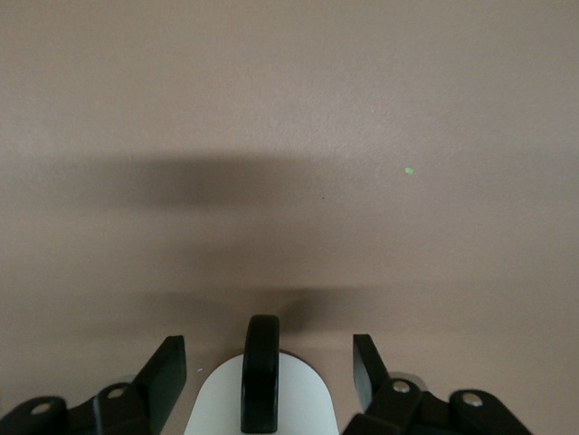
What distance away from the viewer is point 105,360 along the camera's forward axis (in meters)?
0.217

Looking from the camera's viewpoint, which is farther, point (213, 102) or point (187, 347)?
point (187, 347)

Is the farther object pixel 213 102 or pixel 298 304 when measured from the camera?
pixel 298 304

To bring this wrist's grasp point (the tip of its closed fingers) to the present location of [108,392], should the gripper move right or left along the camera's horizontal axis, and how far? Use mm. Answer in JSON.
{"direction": "left", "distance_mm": 46}

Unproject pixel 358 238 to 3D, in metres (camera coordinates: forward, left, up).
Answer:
(0.206, -0.039, -0.012)

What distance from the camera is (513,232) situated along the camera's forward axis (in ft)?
0.678

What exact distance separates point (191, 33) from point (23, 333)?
0.205 m

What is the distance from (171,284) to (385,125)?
0.508 feet

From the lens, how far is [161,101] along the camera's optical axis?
0.627 ft

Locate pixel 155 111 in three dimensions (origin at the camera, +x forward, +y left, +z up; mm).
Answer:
(192, 75, 59)

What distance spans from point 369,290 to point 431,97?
0.381 feet

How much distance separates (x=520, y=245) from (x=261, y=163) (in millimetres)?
161

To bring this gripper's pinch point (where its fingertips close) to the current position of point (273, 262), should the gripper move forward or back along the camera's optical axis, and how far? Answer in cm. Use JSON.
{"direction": "forward", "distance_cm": 4.4}

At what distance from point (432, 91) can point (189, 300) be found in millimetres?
185

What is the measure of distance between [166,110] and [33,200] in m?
0.093

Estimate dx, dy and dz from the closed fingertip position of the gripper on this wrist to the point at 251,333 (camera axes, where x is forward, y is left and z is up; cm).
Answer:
(0.9, 0.9, 0.4)

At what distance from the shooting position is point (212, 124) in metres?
0.194

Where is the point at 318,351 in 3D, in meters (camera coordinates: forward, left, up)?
(0.218, -0.017, -0.082)

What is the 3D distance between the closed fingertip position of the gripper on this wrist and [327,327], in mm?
61

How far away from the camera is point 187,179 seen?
0.199 m

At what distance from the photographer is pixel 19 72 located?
0.615 feet

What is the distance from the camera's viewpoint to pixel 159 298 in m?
0.211

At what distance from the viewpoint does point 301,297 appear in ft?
0.695

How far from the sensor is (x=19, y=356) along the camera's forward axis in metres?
0.216
